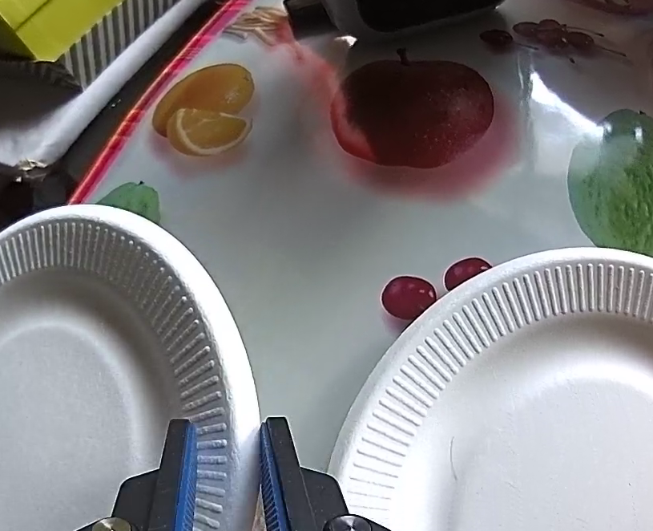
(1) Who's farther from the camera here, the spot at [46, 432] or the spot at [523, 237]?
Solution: the spot at [523, 237]
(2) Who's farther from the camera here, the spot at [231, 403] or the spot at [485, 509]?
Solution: the spot at [485, 509]
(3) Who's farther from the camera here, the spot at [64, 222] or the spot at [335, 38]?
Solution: the spot at [335, 38]
